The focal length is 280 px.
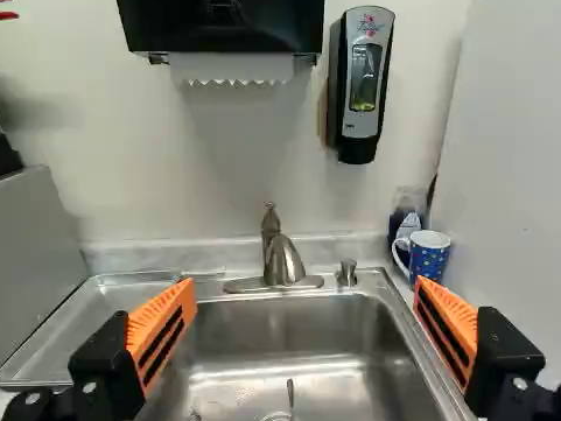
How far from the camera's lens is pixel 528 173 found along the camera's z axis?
40.7 centimetres

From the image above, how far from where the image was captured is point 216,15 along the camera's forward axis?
416 millimetres

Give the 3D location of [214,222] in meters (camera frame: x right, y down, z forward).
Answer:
(-0.179, 0.034, 0.778)

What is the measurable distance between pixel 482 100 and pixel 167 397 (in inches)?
35.60

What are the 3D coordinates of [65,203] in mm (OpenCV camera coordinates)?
(-544, -16, 753)

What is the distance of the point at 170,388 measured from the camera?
64.4 cm

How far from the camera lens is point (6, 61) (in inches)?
24.72

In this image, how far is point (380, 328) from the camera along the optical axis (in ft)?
2.10

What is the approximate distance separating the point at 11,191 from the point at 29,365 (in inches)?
12.81

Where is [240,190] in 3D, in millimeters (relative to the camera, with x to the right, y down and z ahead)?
(-103, -50, 748)

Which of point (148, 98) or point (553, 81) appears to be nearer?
point (553, 81)

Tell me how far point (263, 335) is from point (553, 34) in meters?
0.79

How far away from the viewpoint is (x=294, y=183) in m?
0.74

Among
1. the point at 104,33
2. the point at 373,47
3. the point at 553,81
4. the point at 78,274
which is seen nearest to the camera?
the point at 553,81

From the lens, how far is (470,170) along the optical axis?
550 millimetres

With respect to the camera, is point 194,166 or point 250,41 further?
point 194,166

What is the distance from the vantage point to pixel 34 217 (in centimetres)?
60.0

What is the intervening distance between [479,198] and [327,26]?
0.47 meters

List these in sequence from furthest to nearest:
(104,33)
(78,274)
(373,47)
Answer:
(78,274) → (104,33) → (373,47)

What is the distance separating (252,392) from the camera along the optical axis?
0.67 m

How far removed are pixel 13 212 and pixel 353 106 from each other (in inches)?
27.07

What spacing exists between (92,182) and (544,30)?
93.8 cm
